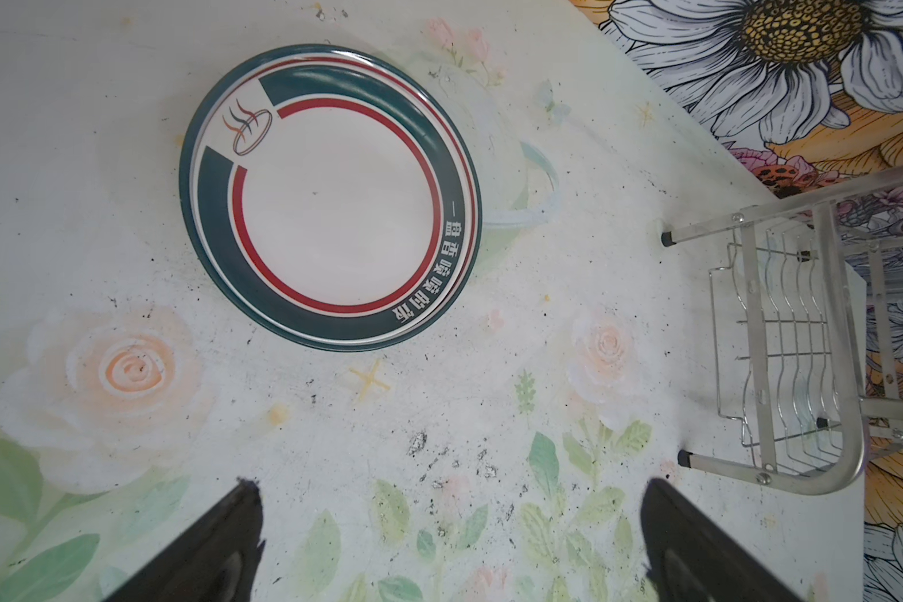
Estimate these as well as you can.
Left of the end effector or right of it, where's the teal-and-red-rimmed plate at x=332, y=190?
Left.
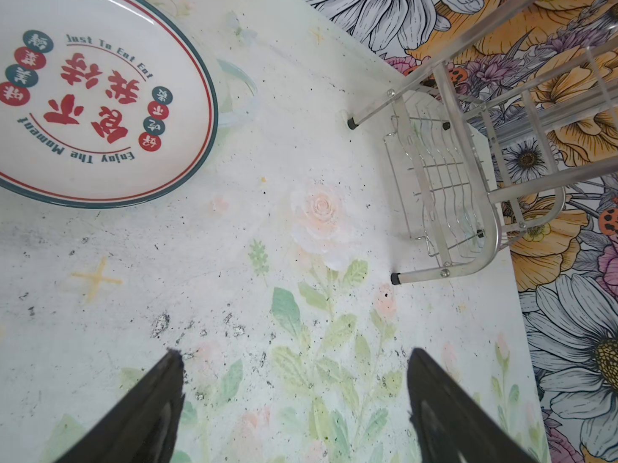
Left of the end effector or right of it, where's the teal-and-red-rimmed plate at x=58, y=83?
Left.
